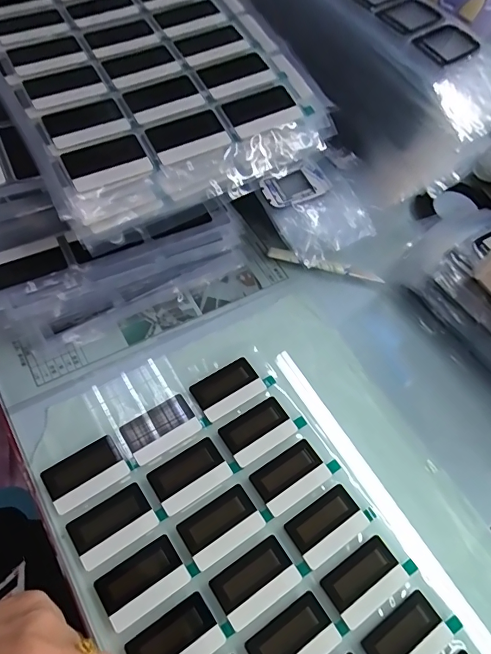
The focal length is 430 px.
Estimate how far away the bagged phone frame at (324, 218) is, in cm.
37.0
